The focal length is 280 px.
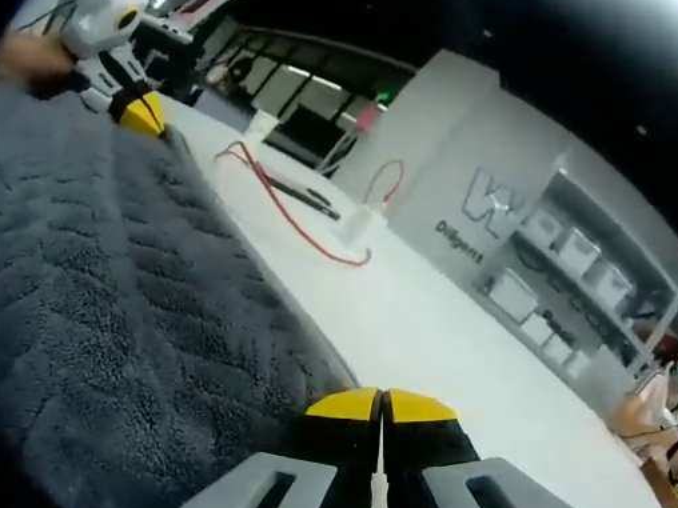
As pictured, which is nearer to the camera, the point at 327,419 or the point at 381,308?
the point at 327,419

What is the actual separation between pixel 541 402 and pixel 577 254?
1655 millimetres

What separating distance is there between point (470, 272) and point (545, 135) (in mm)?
1574

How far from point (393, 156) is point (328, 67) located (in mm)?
2355

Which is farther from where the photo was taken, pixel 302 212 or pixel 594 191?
pixel 594 191

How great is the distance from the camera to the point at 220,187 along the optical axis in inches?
10.16

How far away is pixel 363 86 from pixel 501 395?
3986 mm

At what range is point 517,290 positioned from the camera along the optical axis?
5.905ft

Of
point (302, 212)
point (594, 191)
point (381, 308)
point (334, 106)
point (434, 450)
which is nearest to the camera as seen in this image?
point (434, 450)

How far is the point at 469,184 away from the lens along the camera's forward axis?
2.35 meters

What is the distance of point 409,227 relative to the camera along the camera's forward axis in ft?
8.53

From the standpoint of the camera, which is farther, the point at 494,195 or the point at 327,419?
the point at 494,195

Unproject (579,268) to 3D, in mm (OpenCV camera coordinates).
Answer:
(1594, 91, 1380)

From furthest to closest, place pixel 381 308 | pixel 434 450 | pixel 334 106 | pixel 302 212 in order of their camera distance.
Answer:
pixel 334 106, pixel 302 212, pixel 381 308, pixel 434 450

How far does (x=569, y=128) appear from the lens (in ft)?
6.15

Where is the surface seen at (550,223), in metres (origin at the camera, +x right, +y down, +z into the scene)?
(1.525, -0.237, 1.630)

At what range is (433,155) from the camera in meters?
2.34

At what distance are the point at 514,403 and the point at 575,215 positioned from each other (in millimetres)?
2372

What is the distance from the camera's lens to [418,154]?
7.840ft

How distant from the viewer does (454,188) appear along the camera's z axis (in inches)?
95.09

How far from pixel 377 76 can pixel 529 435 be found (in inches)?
159.87

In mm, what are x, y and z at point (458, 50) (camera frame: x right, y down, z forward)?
(1183, -2199, 2223)

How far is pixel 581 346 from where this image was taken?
1.76 meters
